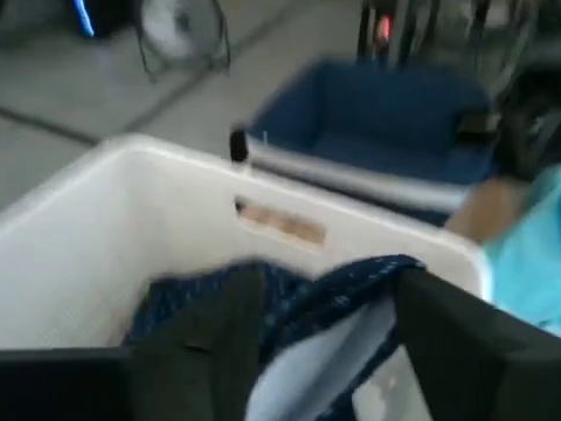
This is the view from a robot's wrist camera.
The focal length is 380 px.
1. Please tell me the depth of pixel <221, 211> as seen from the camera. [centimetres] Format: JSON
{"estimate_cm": 33.1}
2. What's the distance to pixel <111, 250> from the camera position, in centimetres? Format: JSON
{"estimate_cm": 35.7}
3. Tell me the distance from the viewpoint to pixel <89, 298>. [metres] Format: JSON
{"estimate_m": 0.350}
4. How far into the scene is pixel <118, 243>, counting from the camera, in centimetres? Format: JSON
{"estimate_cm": 36.2}
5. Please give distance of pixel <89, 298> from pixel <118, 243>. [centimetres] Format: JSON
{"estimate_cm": 5.5}
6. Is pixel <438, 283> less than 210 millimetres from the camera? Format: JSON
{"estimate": true}
